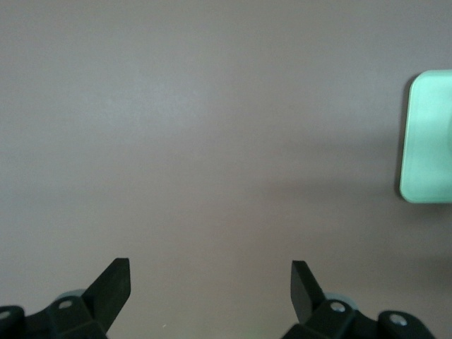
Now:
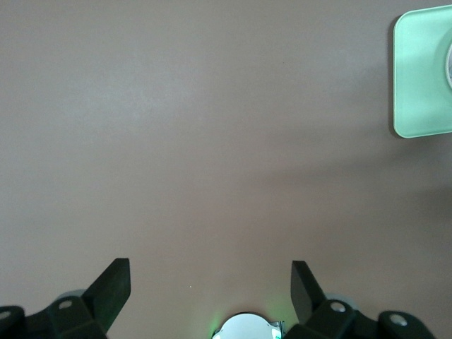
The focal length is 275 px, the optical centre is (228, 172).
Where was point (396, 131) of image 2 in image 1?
[402, 194]
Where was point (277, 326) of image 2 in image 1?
out of view
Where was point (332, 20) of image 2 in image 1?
[347, 71]
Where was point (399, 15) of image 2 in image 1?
[418, 73]
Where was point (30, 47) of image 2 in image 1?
[28, 59]
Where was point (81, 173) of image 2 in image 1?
[63, 193]
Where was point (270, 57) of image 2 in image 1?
[276, 100]
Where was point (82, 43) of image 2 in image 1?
[83, 61]
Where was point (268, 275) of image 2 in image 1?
[246, 325]
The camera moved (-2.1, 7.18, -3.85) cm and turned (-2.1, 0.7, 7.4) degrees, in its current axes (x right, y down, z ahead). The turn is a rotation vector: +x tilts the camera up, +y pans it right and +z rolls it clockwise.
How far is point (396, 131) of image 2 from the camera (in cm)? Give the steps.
Same point in image 1: (402, 194)
Lens distortion: small
Corrected for the turn = (402, 194) rotated by (2.1, -0.7, -7.4) degrees = (398, 162)
Disparity in y = 162 - 131 = 31 px
Pixels from centre = 162 - 172 = -10 px
Depth = (focal length * move down - pixels from centre * move ahead) / disparity = (275 * 7.18 - (-10) * (-3.85)) / 31 = (1974.5 - 38.5) / 31 = 1936 / 31 = 62.5 cm
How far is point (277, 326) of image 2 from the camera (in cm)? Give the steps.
Same point in image 1: out of view, so can't triangulate
Estimated depth ≈ 73.8 cm
